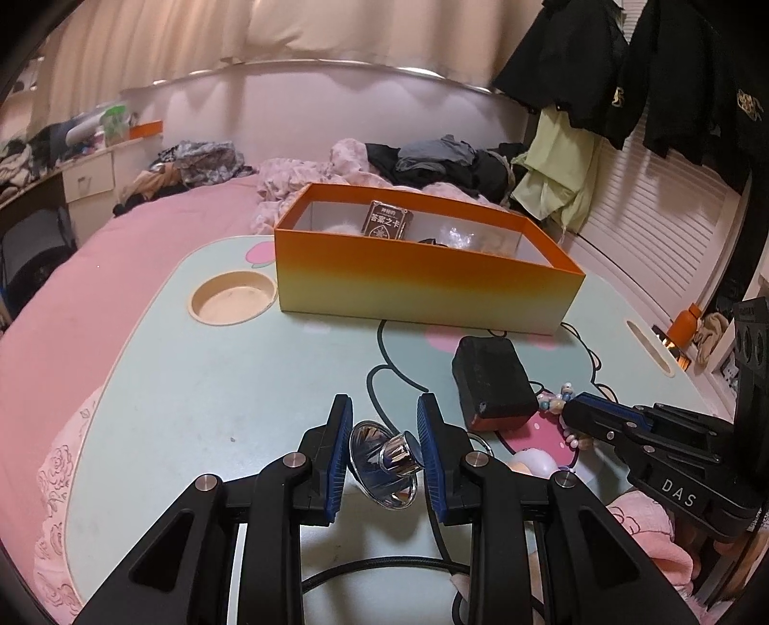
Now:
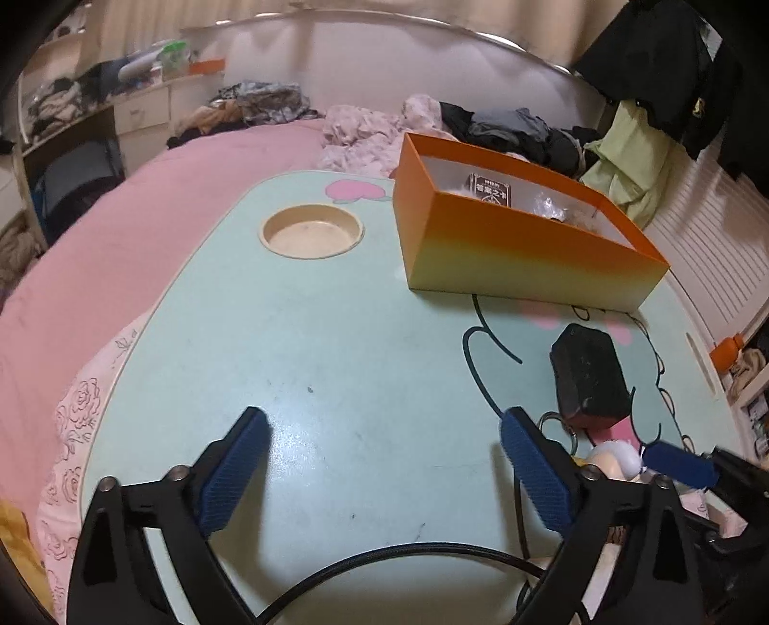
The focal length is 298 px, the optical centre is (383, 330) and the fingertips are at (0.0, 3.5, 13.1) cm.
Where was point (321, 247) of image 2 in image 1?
[243, 311]
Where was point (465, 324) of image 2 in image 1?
[369, 363]
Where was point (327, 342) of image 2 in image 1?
[246, 396]
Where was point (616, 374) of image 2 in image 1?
[517, 373]
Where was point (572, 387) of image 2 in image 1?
[468, 395]
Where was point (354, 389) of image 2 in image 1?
[270, 433]
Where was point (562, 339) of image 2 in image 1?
[458, 353]
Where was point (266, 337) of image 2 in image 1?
[196, 399]
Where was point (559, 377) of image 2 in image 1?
[460, 390]
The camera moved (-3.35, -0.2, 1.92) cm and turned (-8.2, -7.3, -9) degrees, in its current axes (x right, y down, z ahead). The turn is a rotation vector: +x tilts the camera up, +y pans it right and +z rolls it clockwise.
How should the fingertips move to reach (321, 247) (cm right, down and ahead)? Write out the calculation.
In image 1: (243, 311)
Lens distortion: too large to triangulate
Estimated depth ≈ 19.8 cm
Right of the camera ≈ -4.3 cm
Down from the camera ≈ -5.8 cm
From the fingertips = (right, down, depth) − fingertips = (-4.3, -5.8, 19.8) − (0.0, 3.5, 13.1) = (-4.3, -9.3, 6.7) cm
If I closed now, would that point be between the fingertips? no
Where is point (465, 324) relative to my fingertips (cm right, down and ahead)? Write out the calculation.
In image 1: (369, 363)
Lens distortion: small
Corrected for the turn = (369, 363) rotated by (8.2, 7.3, 9) degrees = (405, 321)
Parallax in x = 405 − 465 = -60 px
Pixels from centre = 405 − 383 = 22 px
Depth = (focal length × move right − pixels from centre × move ahead) / parallax = (298 × (-3.35) − 22 × 1.92) / (-60) = (-998.3 − 42.24) / (-60) = -1040.54 / (-60) = 17.3 cm
Right of the camera = (x − centre x) × depth / focal length = (465 − 383) × 17.3 / 298 = 4.8 cm
Down from the camera = (y − centre y) × depth / focal length = (324 − 330) × 17.3 / 298 = -0.3 cm
From the fingertips = (right, down, depth) − fingertips = (4.8, -0.3, 17.3) − (0.0, 3.5, 13.1) = (4.8, -3.8, 4.2) cm
If I closed now, would that point be between the fingertips? no
